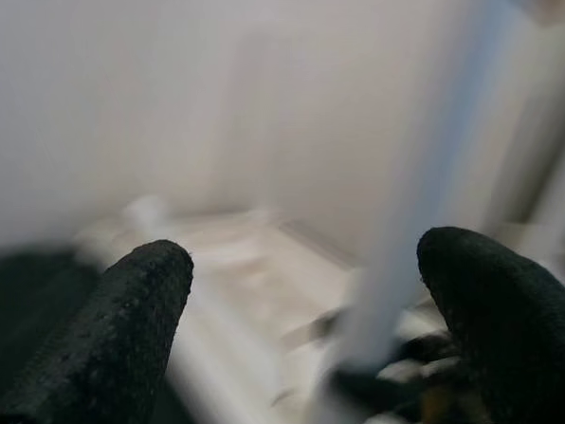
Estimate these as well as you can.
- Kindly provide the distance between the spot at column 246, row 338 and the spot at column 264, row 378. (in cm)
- Approximately 6.5 centimeters.
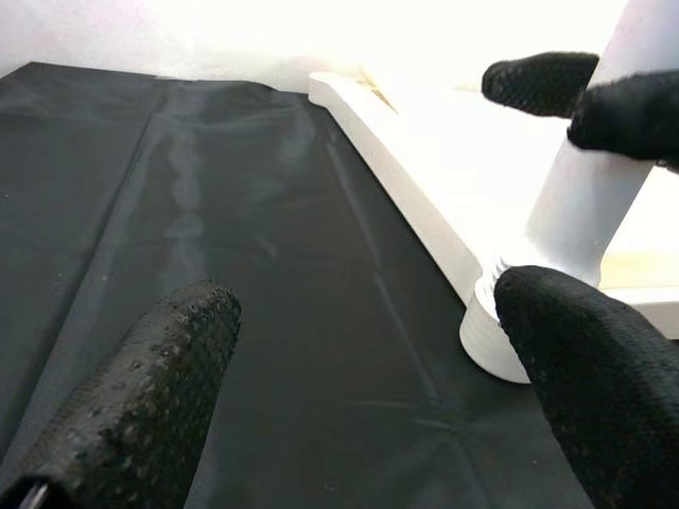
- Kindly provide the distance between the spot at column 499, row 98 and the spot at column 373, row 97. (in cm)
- Approximately 37.5 centimeters.
